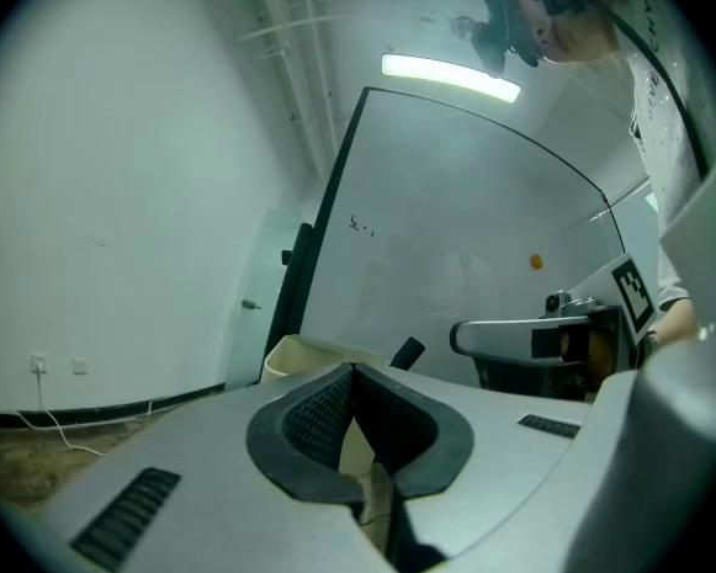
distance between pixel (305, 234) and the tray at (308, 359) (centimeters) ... 18.2
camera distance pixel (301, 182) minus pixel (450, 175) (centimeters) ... 205.6
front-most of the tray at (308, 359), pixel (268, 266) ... tray at (308, 359)
